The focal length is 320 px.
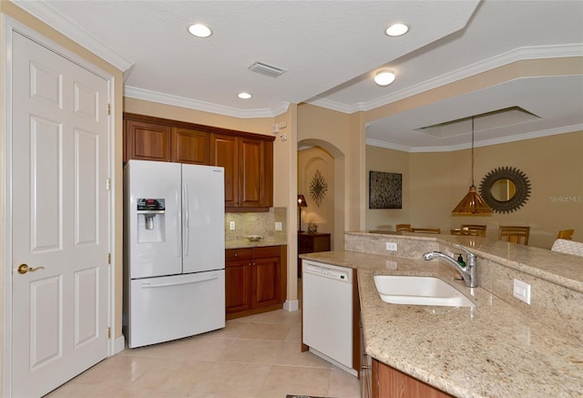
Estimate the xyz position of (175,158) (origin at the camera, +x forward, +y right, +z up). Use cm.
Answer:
(368, -135, 48)

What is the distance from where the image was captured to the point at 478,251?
1.71m

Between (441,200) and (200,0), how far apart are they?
624cm

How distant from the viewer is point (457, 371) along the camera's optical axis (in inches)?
34.2

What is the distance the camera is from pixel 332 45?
271 cm

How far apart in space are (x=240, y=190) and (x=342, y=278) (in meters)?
2.15

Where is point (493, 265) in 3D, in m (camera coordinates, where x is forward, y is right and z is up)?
(1.60, 1.03, -0.34)

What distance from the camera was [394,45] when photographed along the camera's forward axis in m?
2.71

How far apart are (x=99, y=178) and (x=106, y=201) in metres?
0.22

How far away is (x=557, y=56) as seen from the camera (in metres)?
2.95

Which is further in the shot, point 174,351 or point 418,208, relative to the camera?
point 418,208

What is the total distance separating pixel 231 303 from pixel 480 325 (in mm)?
3041

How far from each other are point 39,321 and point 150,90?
8.81ft

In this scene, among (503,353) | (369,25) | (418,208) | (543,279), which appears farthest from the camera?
(418,208)

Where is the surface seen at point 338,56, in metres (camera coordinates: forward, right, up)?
(2.91, 0.43, 1.32)

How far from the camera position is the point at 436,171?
6.90 metres

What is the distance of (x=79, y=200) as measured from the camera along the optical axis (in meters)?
2.57

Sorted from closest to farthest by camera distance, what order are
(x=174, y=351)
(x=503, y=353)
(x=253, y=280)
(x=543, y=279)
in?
(x=503, y=353) < (x=543, y=279) < (x=174, y=351) < (x=253, y=280)

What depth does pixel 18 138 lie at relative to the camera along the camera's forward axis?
2111 millimetres

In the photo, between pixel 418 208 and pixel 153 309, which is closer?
pixel 153 309

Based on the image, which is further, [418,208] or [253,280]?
[418,208]

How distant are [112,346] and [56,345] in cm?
58

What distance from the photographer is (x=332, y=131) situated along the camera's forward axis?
4699 millimetres
